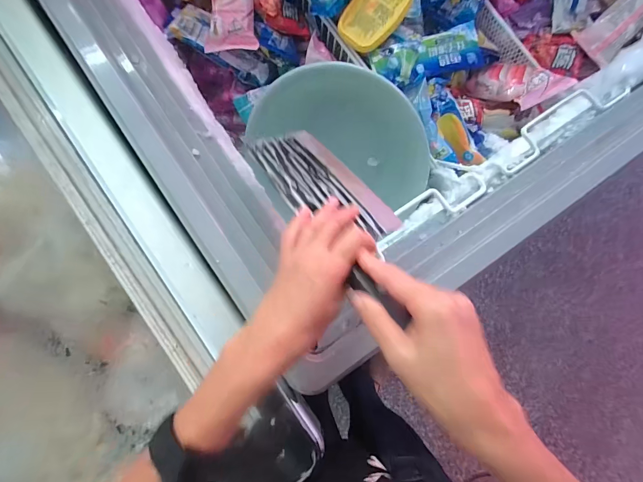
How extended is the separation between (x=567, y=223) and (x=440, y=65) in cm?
108.4

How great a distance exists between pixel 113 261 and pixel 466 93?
64.1 centimetres

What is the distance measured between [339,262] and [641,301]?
1522mm

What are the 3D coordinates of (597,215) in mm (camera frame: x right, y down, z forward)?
(1077, -99, 1293)

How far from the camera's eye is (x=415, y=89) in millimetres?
560

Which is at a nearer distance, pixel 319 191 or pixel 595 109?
pixel 319 191

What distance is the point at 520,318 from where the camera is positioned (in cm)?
127.3

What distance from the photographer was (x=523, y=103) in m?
0.546

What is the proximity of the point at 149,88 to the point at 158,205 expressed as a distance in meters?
0.142

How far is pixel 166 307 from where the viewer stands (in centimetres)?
39.1

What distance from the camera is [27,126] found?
0.403 m

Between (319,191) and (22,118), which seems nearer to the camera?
(319,191)

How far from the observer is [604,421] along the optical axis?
1.373 metres

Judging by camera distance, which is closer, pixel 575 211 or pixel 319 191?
pixel 319 191

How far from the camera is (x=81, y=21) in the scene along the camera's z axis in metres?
0.377

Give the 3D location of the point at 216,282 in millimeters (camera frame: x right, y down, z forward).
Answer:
(-117, 46, 369)

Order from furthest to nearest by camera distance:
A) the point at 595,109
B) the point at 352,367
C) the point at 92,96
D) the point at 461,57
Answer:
1. the point at 461,57
2. the point at 595,109
3. the point at 92,96
4. the point at 352,367

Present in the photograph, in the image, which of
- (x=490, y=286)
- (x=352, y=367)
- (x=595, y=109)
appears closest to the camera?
(x=352, y=367)

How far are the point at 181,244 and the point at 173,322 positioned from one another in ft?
0.309

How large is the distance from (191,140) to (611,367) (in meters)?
1.632

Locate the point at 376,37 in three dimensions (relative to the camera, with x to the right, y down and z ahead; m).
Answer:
(0.089, -0.330, 0.538)

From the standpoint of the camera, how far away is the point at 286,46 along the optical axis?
0.581 meters

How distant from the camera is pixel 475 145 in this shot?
0.576 meters
